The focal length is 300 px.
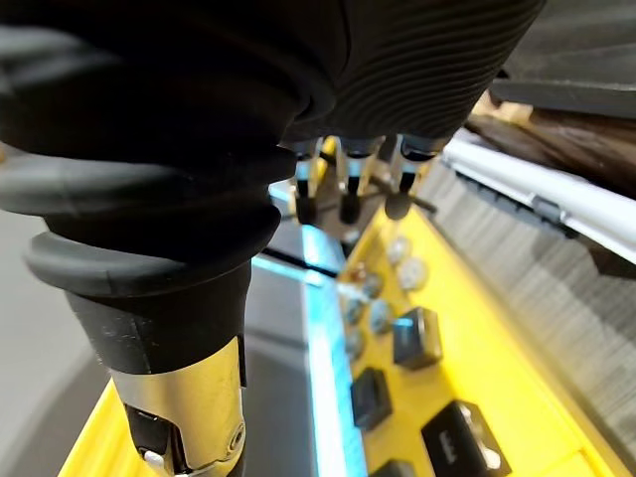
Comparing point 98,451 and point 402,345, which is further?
point 402,345

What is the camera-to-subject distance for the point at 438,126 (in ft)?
0.27

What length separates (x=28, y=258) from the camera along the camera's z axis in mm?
54

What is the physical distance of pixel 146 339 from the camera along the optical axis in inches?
2.58

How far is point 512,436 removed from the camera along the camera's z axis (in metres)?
0.42

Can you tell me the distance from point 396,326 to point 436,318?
97 millimetres

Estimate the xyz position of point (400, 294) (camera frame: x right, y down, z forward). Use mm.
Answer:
(229, 110, 756)

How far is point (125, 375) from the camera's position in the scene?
7.2 cm

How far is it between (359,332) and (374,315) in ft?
0.25

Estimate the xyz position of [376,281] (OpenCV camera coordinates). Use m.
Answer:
(0.193, 0.090, 0.876)

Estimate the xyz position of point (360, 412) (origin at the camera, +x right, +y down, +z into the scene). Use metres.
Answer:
(0.123, 0.394, 0.733)

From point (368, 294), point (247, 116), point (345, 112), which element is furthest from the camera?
point (368, 294)

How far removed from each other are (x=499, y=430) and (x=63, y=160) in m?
0.58

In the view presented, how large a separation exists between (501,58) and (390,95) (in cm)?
2.3

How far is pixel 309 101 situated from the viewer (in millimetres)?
63

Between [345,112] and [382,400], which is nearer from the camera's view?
[345,112]

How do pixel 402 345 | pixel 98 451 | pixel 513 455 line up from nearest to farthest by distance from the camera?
pixel 98 451
pixel 513 455
pixel 402 345

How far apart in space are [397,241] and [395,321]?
24.0cm

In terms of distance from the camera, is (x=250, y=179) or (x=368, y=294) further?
(x=368, y=294)

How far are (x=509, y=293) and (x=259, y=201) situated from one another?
2.672 ft

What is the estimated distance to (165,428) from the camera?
0.266ft

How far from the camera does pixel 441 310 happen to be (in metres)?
0.62

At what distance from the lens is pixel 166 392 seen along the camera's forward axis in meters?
0.07
